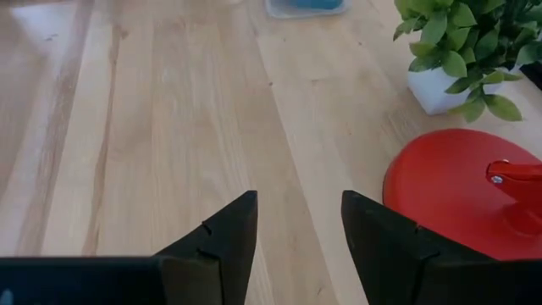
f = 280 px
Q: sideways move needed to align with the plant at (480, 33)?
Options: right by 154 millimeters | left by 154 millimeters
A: right by 154 millimeters
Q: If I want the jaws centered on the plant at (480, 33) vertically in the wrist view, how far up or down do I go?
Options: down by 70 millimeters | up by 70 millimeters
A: up by 70 millimeters
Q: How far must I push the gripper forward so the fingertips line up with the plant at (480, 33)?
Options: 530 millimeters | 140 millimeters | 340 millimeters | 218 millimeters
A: 140 millimeters
